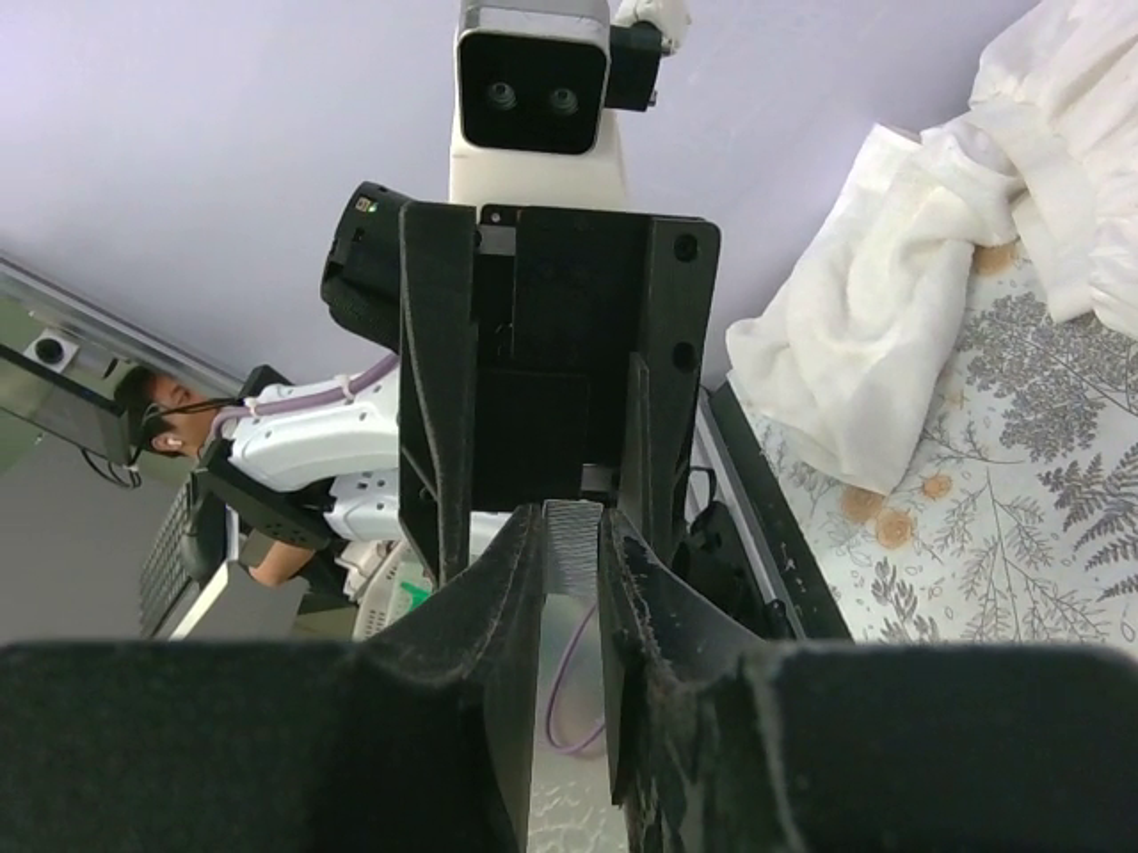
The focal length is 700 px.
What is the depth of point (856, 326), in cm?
57.5
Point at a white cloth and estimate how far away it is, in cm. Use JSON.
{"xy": [843, 356], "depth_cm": 55.6}
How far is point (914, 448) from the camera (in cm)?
48.7
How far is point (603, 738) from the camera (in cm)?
60.6
